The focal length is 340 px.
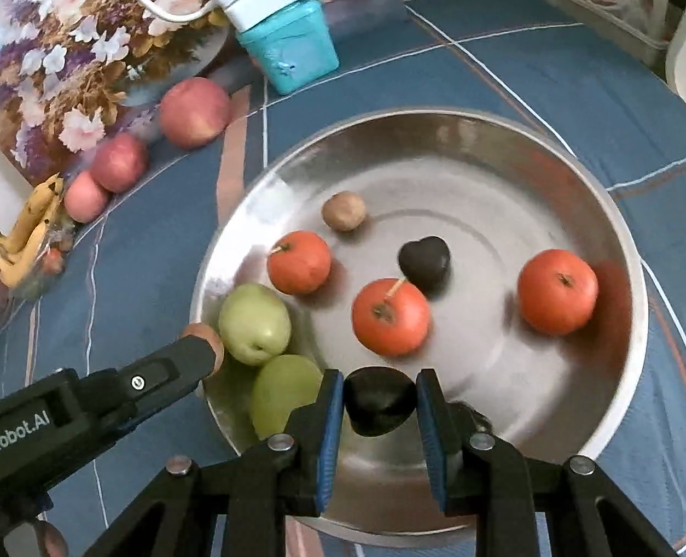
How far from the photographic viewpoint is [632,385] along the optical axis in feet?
0.292

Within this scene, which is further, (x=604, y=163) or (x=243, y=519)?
(x=604, y=163)

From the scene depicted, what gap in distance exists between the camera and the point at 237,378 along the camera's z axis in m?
0.173

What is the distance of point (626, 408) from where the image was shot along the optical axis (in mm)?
87

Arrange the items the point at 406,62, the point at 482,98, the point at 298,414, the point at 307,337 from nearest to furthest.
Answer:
1. the point at 298,414
2. the point at 307,337
3. the point at 482,98
4. the point at 406,62

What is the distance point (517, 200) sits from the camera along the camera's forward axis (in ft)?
0.553

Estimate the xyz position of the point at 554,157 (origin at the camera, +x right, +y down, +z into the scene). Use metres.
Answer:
(0.110, -0.066, 0.143)

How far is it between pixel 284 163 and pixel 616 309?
0.203 meters

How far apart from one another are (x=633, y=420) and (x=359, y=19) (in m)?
0.442

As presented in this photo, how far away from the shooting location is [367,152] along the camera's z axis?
20.7 cm

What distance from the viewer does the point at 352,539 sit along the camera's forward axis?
0.105 metres

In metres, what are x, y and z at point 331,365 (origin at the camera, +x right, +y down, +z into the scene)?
(-0.007, 0.046, 0.174)

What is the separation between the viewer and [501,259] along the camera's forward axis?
0.165 m

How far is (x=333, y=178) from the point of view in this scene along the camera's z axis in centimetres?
21.5

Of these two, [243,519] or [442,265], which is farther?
[442,265]

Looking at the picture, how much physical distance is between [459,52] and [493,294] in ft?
0.814

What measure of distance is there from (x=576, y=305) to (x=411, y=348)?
76 millimetres

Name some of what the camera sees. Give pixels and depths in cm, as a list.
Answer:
- apples (195, 112): 27.6 cm
- brown fruit (343, 211): 19.1 cm
- bowl (487, 147): 17.4 cm
- green fruits (254, 323): 15.9 cm
- dark fruit (424, 261): 16.0 cm
